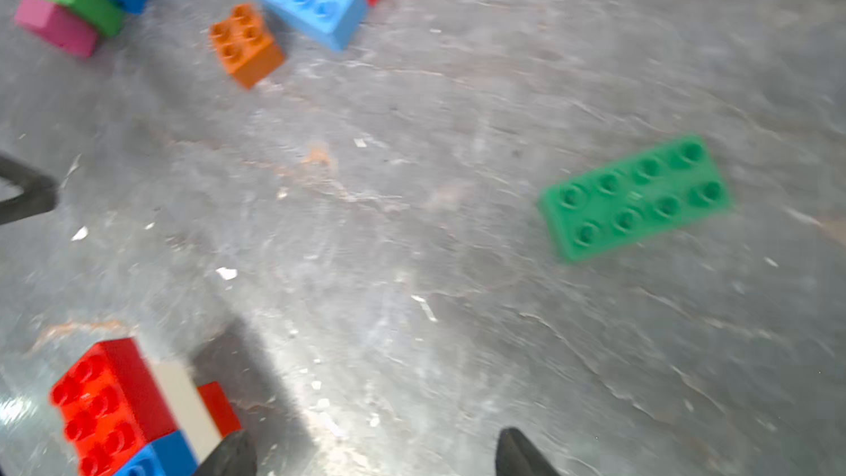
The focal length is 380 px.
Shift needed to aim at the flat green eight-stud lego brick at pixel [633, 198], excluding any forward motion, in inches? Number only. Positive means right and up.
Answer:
(+4.2, +1.1)
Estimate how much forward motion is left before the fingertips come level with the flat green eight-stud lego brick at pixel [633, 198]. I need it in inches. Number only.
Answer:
3.4
